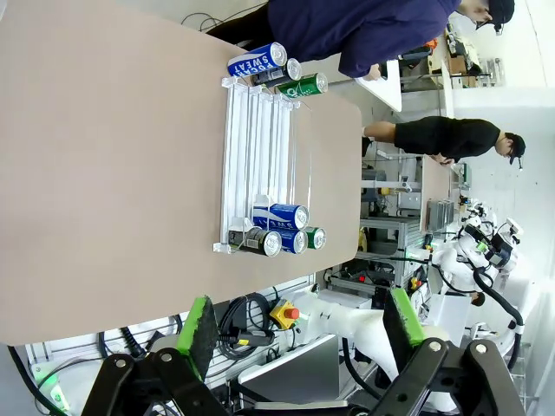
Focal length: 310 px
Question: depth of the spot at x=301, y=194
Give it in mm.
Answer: 894 millimeters

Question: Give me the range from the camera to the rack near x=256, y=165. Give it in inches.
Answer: 29.0 inches

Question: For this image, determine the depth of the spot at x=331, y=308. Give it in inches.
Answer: 41.5 inches

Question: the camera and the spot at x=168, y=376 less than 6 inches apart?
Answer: yes

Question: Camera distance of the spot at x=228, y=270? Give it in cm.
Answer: 70.4 centimeters

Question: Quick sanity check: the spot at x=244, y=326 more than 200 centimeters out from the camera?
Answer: no

